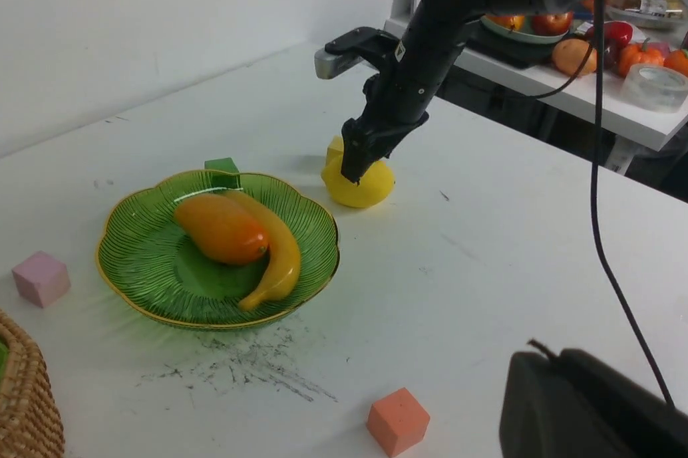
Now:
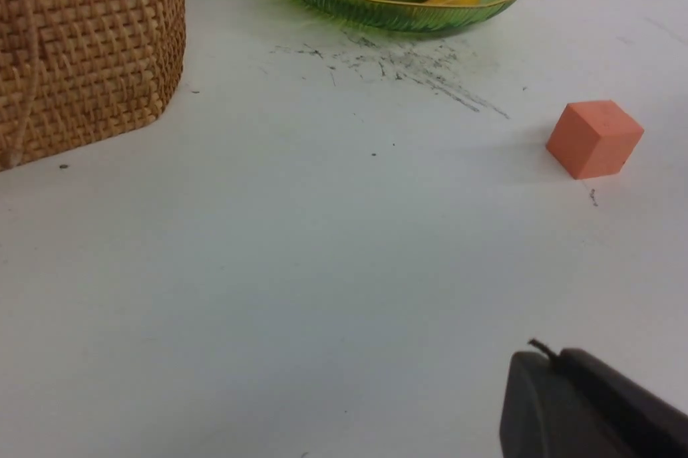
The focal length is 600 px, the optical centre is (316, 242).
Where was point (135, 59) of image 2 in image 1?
out of view
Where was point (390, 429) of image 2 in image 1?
out of view
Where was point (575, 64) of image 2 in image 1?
[390, 309]
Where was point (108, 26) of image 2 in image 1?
out of view
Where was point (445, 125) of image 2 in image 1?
[287, 424]
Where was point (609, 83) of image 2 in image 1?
[417, 323]
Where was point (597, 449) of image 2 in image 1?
on the gripper
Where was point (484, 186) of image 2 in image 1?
out of view
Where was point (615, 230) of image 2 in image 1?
out of view
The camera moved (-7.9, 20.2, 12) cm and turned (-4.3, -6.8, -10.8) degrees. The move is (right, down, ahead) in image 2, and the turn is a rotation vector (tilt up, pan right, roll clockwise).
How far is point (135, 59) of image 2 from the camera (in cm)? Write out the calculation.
Match in image 1: out of view, so can't triangulate
Depth ≈ 31.4 cm
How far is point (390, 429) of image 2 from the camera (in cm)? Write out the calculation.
Match in image 1: out of view, so can't triangulate
Depth ≈ 24.4 cm
